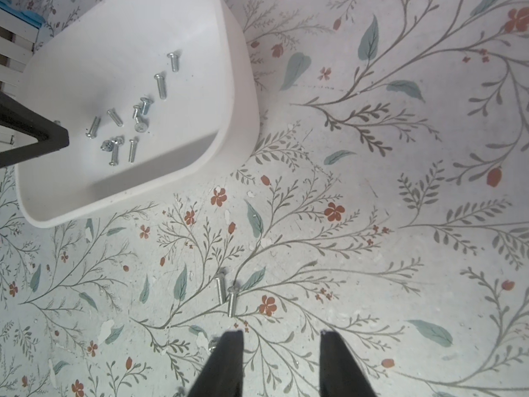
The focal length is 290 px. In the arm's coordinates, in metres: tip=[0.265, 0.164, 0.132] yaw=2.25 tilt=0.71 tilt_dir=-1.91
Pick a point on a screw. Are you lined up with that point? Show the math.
Screw: pixel (160, 76)
Going straight down, the gripper lands at: (350, 283)
Gap right in the image ≈ -0.184 m
Gap up in the image ≈ 0.177 m
Image right, in the arm's axes = (cos(yaw), sin(yaw)) = (cos(2.25), sin(2.25)) = (-0.628, 0.778)
Image up, in the arm's axes = (-sin(yaw), cos(yaw)) = (-0.778, -0.628)
Move = gap right × image right + gap up × image up = -0.184 × (-0.628, 0.778) + 0.177 × (-0.778, -0.628) = (-0.022, -0.254) m
Goal = tip + move = (0.265, 0.164) + (-0.022, -0.254) = (0.243, -0.090) m
Distance to move = √((-0.022)² + (-0.254)²) = 0.255 m
Lined up (within 0.02 m)? 0.255 ≥ 0.02, so no
